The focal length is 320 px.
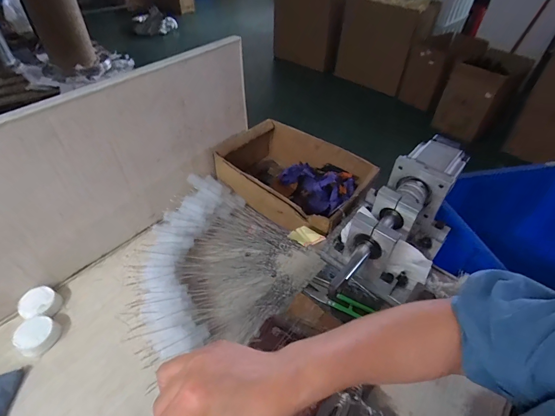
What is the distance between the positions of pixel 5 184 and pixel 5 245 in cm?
9.0

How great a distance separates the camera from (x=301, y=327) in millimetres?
431

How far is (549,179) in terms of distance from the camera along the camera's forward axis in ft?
2.775

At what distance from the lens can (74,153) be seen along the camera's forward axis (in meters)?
0.451

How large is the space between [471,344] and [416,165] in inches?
11.15

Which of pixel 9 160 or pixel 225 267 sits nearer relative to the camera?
pixel 9 160

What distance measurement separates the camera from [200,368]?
0.236 meters

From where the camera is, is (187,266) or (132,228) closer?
(187,266)

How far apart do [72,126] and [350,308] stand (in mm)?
458

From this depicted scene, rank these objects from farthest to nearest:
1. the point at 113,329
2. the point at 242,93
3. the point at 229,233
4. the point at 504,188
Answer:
the point at 504,188
the point at 242,93
the point at 229,233
the point at 113,329

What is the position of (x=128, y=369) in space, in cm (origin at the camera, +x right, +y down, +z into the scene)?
(-20.0, 21.7, 43.4)

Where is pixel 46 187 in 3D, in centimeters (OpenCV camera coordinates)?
(-31.9, -2.8, 44.6)

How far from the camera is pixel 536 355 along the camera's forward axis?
0.242 metres

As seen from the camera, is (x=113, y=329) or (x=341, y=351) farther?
(x=113, y=329)

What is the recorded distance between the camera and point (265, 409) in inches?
9.05

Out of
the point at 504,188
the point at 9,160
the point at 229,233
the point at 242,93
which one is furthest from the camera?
the point at 504,188

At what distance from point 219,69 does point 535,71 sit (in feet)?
5.502

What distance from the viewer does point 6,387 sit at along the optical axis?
1.332ft

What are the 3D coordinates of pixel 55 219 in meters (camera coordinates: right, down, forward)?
(-0.326, 0.017, 0.475)

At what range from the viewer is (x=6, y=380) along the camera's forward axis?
0.411 meters

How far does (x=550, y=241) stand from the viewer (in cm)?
94.7

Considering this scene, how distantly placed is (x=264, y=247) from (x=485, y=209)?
2.337 ft

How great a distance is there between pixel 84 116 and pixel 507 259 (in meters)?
1.171
